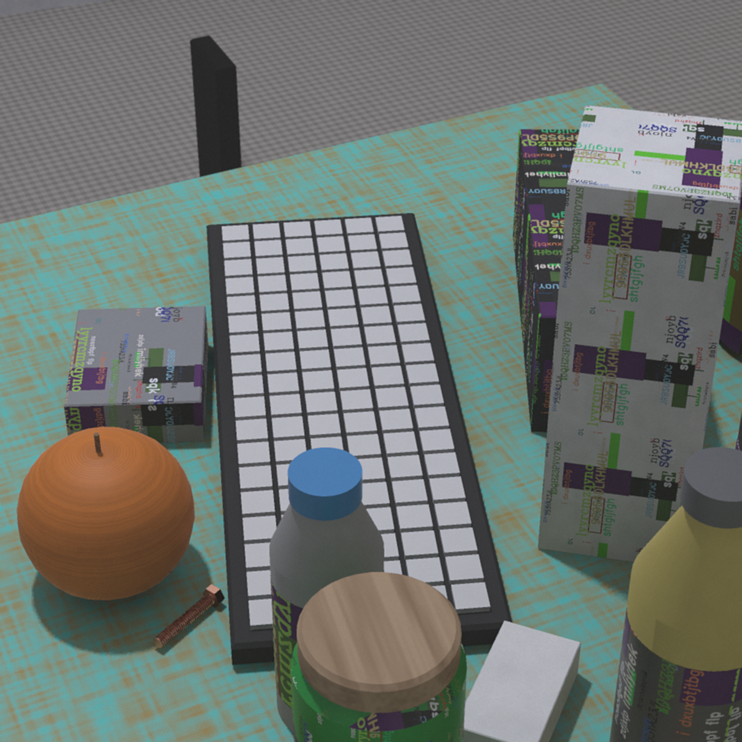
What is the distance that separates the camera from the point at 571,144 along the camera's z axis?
100.6cm

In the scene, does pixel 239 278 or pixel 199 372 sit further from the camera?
pixel 239 278

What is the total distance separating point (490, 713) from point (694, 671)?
0.402 ft

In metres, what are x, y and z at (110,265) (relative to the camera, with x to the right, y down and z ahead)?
(-0.160, -0.065, 1.042)

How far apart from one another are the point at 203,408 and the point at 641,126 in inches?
11.53

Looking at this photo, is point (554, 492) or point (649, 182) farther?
point (554, 492)

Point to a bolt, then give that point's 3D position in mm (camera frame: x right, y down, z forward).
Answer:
[190,615], at (-85, 115, 798)

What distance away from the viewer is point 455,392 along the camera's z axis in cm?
92.1

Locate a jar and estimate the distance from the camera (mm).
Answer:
[378,663], 616 mm

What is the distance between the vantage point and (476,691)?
742mm

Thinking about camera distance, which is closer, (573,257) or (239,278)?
(573,257)

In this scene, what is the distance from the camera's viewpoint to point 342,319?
0.968 meters

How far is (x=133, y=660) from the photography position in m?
0.784

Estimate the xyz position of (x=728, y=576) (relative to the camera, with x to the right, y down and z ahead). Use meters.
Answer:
(0.130, 0.075, 0.619)

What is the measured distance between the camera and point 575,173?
72.0cm

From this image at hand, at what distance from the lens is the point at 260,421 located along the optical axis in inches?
35.24

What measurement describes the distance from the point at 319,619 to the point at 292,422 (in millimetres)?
270

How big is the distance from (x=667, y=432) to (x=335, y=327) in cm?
24.5

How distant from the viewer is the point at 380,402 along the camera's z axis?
0.908 metres
